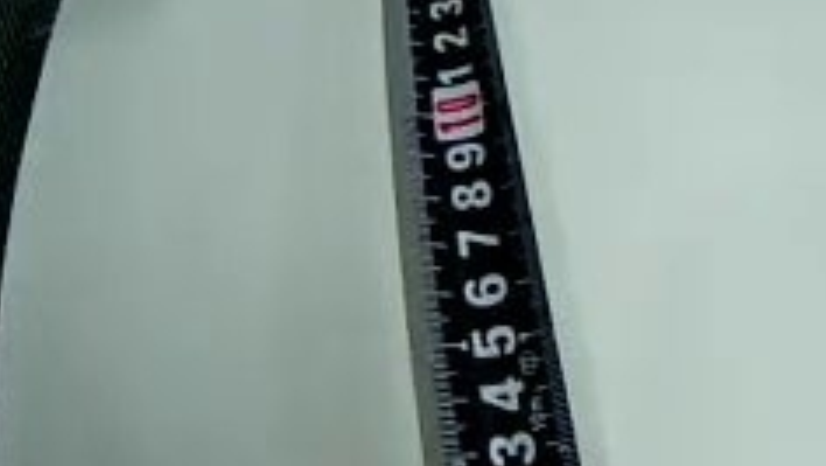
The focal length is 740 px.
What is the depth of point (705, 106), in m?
0.169
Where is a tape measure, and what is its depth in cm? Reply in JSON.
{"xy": [484, 355], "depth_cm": 13.2}
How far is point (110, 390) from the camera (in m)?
0.143
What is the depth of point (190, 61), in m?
0.179
